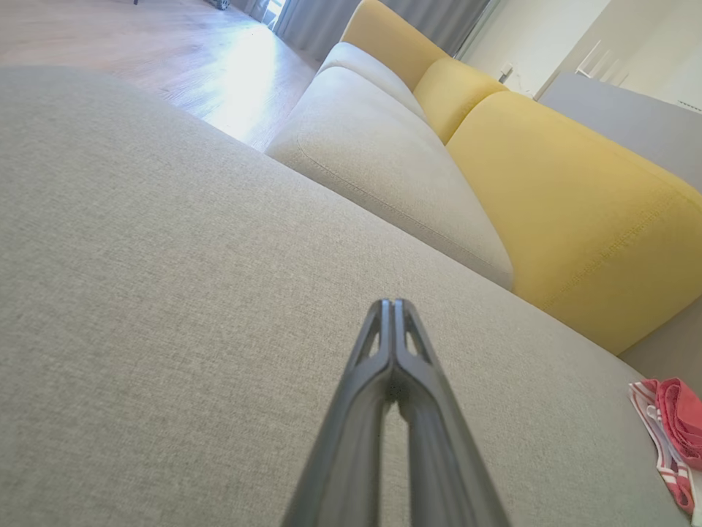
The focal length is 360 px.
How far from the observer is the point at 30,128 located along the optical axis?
26.5cm

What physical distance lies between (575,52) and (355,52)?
1265 mm

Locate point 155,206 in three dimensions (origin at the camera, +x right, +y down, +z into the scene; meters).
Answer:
(-0.133, -0.039, 0.260)

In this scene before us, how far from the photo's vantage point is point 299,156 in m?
0.614

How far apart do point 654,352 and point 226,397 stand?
94.4 cm

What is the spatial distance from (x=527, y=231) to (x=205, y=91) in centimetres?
131.9

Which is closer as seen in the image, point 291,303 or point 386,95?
point 291,303

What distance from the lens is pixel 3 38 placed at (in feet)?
3.299

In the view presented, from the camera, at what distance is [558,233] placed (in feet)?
2.448

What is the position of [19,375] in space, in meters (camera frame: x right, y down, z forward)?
(-0.134, 0.045, 0.151)

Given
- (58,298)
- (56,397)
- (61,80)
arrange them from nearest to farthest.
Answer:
(56,397), (58,298), (61,80)

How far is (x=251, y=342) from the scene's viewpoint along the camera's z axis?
212 mm

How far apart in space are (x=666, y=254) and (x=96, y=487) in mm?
855

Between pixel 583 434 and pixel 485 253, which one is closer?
pixel 583 434

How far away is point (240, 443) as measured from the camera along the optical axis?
0.171 m

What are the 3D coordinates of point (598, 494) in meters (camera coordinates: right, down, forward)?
(0.203, 0.191, 0.260)

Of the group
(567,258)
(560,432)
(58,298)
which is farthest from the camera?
(567,258)

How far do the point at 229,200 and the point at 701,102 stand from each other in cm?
169.1

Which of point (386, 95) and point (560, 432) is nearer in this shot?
point (560, 432)

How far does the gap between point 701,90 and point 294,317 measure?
5.772 feet

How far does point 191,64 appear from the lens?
1594 millimetres

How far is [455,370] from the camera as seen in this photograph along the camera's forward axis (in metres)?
0.282

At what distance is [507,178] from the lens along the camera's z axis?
1.032m
